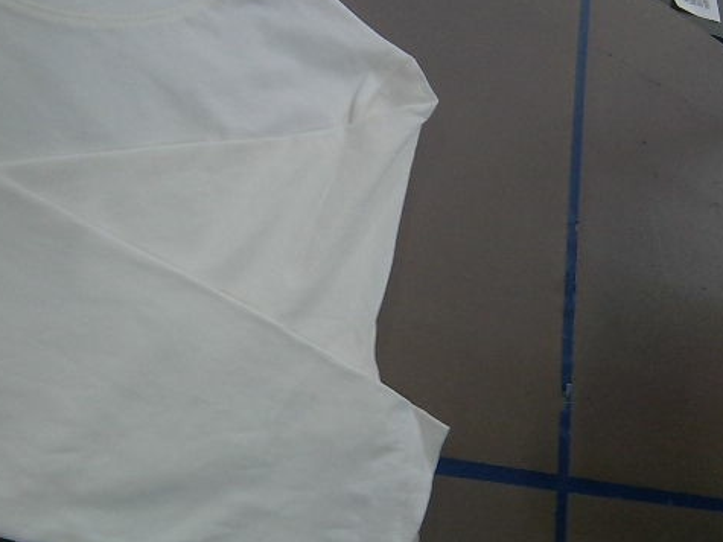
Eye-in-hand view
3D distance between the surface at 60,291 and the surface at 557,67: 378 mm
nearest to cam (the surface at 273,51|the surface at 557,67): the surface at 273,51
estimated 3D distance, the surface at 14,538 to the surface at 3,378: 63 mm
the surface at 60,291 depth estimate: 297 mm
